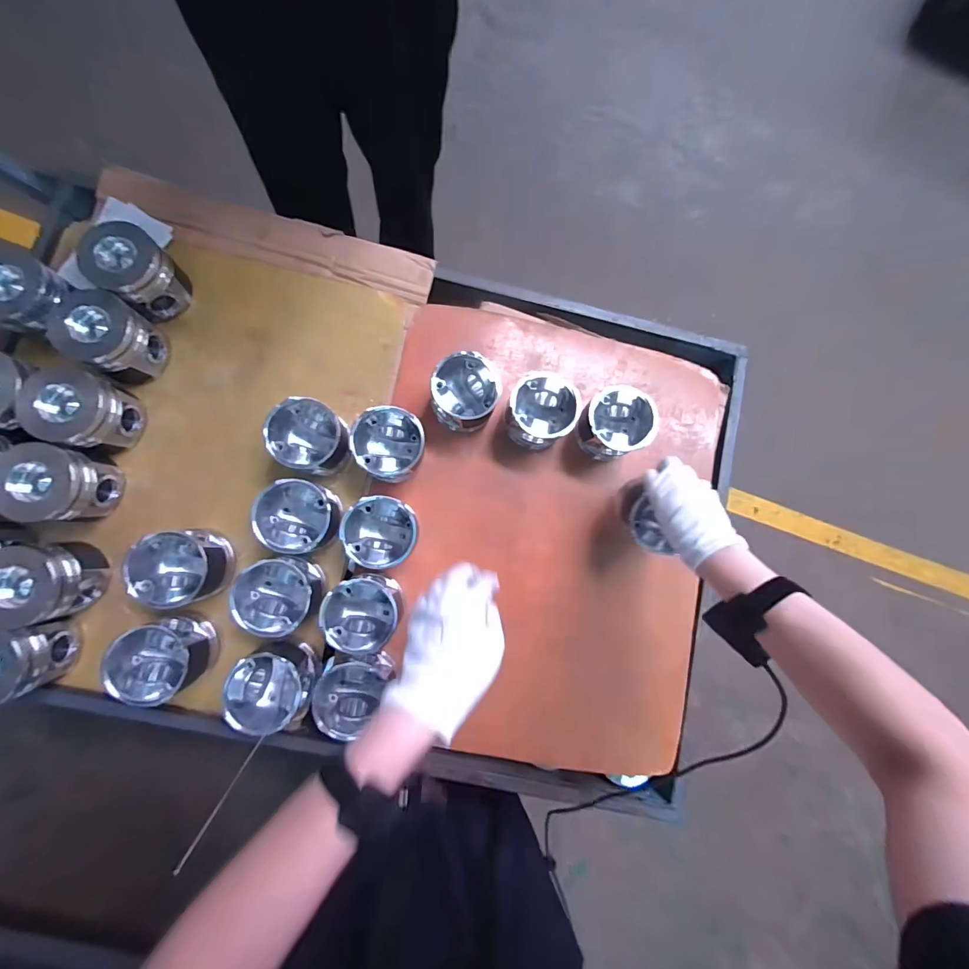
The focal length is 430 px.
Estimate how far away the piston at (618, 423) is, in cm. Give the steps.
Edges: (578, 425), (658, 425)
True span: about 12.1 cm
Apparent span = 658 - 578 = 80 px
Distance = focal length * true span / apparent span = 430 * 12.1 / 80 = 65.0 cm
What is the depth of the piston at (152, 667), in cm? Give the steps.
Edges: (102, 684), (218, 641)
True span: about 15.9 cm
Apparent span = sqrt((218 - 102)^2 + (684 - 641)^2) = 124 px
Distance = focal length * true span / apparent span = 430 * 15.9 / 124 = 55.1 cm
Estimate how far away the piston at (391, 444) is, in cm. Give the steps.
Edges: (387, 405), (387, 483)
True span: about 11.0 cm
Apparent span = 483 - 405 = 78 px
Distance = focal length * true span / apparent span = 430 * 11.0 / 78 = 60.6 cm
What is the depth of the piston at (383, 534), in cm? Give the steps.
Edges: (338, 533), (417, 533)
True span: about 10.9 cm
Apparent span = 417 - 338 = 79 px
Distance = focal length * true span / apparent span = 430 * 10.9 / 79 = 59.3 cm
